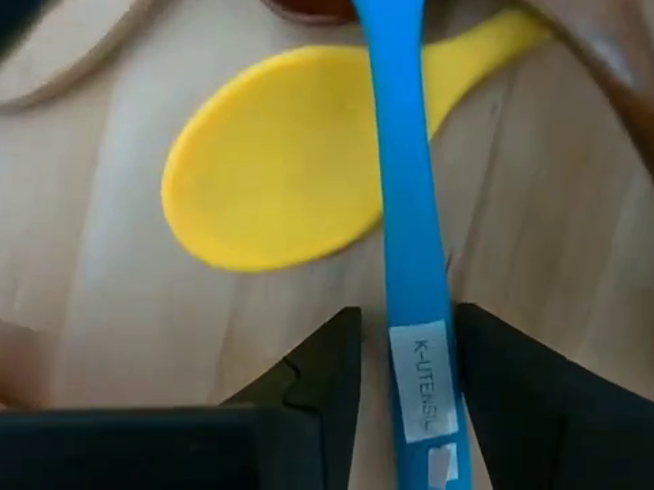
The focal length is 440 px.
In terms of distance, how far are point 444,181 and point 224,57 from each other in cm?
6.3

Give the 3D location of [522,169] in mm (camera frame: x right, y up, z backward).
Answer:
(47, 18, -103)

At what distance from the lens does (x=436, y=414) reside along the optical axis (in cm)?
9.5

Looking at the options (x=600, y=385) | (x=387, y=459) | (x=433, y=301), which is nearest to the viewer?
(x=600, y=385)

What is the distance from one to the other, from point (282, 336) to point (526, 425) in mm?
66

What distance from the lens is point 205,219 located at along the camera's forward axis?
103mm

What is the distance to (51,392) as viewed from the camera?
12.9 cm

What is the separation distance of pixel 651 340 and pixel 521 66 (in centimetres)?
7.4

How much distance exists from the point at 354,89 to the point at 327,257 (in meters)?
0.04

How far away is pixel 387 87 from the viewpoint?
0.09m

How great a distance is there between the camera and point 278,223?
102 millimetres

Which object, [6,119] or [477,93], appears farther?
[6,119]

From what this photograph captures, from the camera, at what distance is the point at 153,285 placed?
121mm

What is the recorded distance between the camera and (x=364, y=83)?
9.6 cm

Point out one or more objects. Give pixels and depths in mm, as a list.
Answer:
- yellow spoon (279, 177): 101 mm

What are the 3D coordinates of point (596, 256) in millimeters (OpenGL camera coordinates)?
(66, -3, -101)

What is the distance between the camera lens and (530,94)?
0.10m

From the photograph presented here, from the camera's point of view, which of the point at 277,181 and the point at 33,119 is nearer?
the point at 277,181
